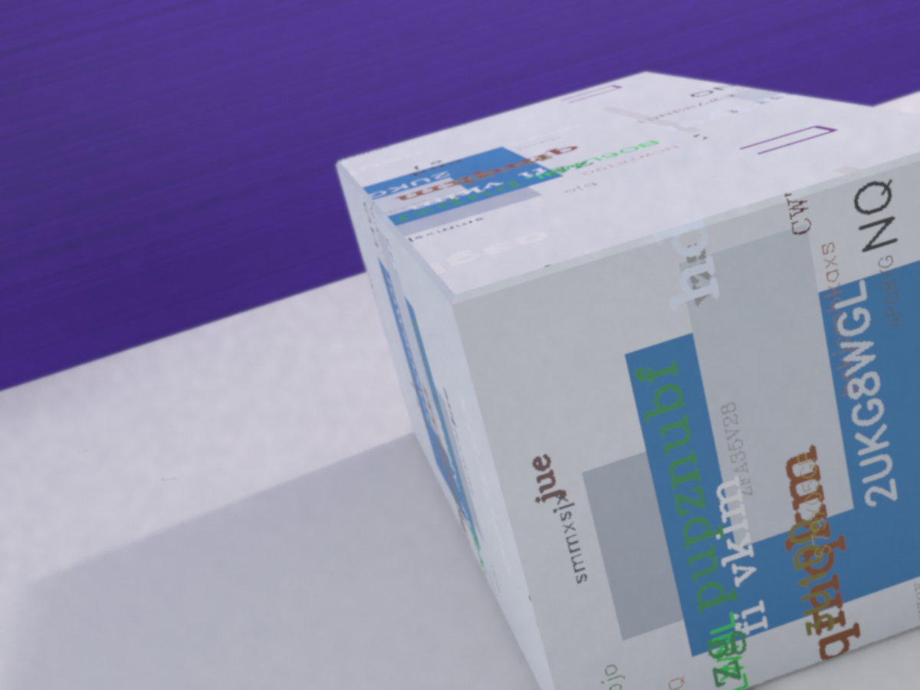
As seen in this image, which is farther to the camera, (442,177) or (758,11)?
(758,11)

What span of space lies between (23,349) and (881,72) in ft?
1.462

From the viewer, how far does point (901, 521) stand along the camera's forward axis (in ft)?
0.514

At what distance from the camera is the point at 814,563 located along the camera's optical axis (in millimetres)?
156

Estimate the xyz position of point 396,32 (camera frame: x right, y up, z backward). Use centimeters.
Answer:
(-2.9, 14.2, -54.5)

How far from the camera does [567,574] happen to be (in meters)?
0.149

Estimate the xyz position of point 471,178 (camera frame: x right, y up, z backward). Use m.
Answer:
(0.002, 0.028, -0.199)

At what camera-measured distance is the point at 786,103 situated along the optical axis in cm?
19.1

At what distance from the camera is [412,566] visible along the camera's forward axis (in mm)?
215

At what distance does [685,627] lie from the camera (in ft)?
0.507

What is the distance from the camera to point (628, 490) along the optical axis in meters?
0.147

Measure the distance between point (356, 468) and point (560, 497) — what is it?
122mm

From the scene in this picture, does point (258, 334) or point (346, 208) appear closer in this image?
point (258, 334)

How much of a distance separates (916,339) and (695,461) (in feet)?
0.104

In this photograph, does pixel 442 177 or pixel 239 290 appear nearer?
pixel 442 177

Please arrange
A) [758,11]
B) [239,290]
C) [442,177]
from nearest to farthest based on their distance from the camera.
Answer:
[442,177] → [239,290] → [758,11]

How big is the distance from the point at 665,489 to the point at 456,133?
4.73 inches

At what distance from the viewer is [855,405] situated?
0.494 feet

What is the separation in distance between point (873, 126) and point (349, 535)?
124mm

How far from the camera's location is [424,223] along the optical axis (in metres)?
0.176

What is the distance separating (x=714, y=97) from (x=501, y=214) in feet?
0.207

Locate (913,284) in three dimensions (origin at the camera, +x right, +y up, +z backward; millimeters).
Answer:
(56, 7, -148)

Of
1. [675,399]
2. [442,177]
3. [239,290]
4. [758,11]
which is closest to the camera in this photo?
[675,399]
